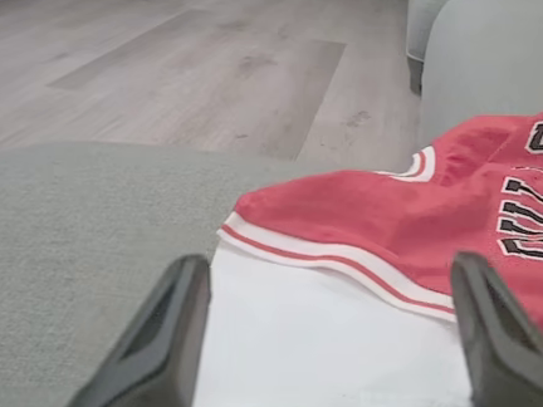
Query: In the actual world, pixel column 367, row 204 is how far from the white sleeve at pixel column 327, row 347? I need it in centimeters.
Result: 9.2 cm.
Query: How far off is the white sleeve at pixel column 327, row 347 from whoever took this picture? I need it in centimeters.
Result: 24.6 cm.
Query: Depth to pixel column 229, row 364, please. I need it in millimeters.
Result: 242 mm.
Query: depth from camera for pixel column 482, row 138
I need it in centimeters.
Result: 42.3 cm.
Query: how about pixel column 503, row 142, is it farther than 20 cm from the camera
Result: Yes.
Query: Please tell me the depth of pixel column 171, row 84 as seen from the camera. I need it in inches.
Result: 70.1 in.
